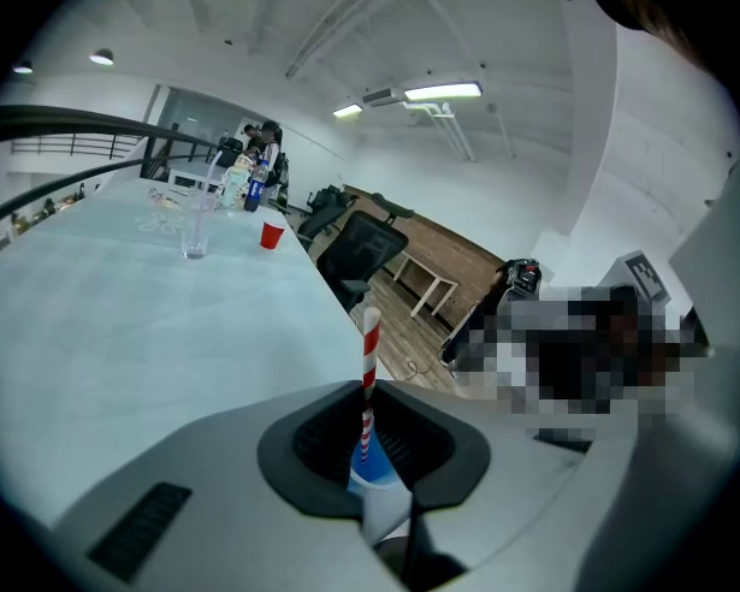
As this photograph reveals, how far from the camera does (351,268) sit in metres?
1.302

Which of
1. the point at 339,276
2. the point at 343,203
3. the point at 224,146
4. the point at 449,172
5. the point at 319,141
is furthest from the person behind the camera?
the point at 319,141

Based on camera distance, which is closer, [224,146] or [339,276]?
[339,276]

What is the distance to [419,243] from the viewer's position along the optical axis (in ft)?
11.755

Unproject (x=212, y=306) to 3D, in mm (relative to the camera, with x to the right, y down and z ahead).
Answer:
(-256, 18, 241)

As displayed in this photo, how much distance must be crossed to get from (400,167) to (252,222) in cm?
445.8

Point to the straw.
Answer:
[368,348]

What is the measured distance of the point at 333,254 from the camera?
1363 millimetres

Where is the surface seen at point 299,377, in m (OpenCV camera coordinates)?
(-0.100, 0.115, 0.236)

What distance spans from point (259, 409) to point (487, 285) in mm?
3278

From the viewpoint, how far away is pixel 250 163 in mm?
561

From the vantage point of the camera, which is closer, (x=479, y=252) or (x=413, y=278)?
(x=479, y=252)

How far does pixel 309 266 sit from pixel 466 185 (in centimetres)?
358.6

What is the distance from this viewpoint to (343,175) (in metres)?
5.190

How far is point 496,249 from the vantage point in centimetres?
254.5

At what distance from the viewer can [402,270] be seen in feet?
12.560

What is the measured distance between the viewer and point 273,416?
64 mm

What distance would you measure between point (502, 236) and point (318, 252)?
3.168 meters
